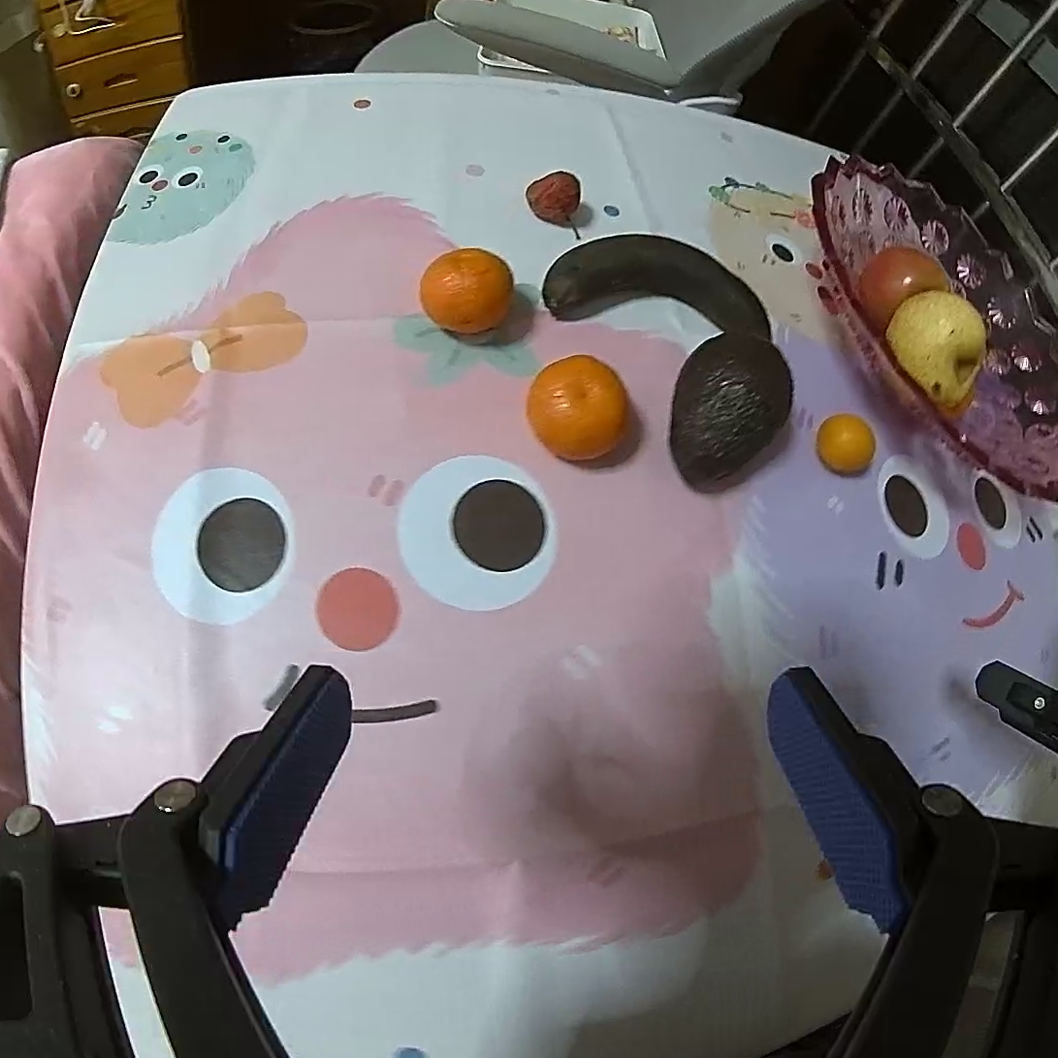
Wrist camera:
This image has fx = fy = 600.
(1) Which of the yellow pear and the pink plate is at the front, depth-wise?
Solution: yellow pear
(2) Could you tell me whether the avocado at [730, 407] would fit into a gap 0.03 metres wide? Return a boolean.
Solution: False
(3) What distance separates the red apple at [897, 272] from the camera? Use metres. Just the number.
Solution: 0.309
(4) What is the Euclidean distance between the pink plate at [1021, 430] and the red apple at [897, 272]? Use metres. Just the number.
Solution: 0.156
